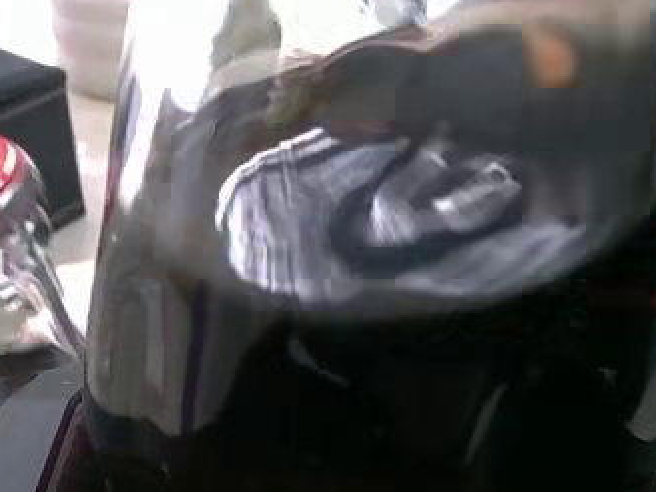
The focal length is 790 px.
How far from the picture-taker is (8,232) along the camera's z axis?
4.95 inches

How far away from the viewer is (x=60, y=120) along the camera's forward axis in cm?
39.8

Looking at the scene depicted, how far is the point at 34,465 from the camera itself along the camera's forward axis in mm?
67

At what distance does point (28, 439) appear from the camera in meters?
0.070

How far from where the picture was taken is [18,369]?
0.136 meters
